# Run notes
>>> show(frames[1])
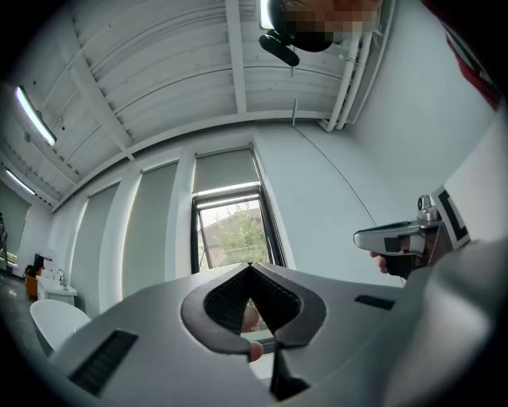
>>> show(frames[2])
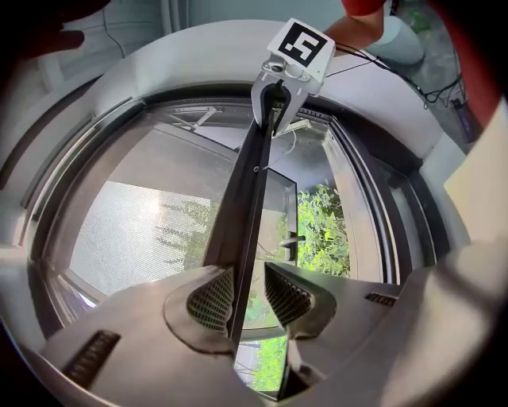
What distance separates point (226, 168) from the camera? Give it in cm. About 51.3 centimetres
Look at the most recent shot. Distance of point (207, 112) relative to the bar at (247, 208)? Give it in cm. About 45.5 centimetres
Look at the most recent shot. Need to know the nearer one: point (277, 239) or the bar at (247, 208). The bar at (247, 208)
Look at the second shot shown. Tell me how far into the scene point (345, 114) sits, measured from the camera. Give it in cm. About 29.9 centimetres
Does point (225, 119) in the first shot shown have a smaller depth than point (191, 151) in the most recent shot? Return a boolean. False
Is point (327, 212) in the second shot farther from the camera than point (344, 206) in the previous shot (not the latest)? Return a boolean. False
